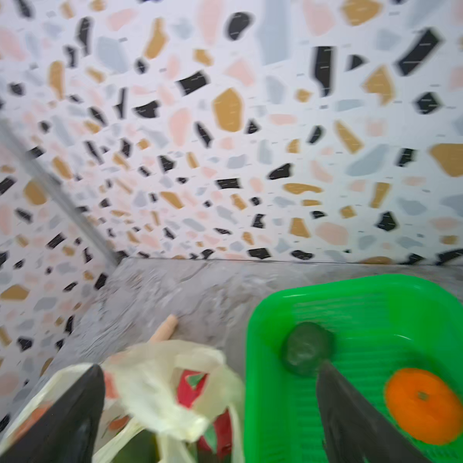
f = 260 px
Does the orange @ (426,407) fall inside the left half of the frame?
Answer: no
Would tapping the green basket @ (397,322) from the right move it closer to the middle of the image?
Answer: yes
